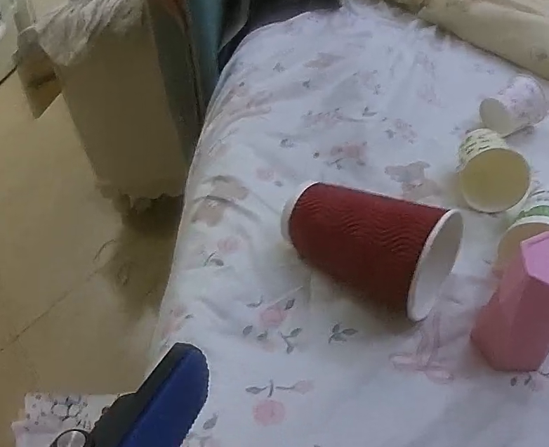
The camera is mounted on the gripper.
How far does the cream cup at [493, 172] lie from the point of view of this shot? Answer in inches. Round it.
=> Roughly 14 in
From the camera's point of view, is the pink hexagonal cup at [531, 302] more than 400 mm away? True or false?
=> False
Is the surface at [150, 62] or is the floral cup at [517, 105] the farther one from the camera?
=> The surface at [150, 62]
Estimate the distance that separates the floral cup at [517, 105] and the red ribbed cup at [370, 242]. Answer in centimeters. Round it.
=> Roughly 30 cm
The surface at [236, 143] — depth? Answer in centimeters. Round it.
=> Roughly 47 cm
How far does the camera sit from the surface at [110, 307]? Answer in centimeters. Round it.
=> Roughly 96 cm
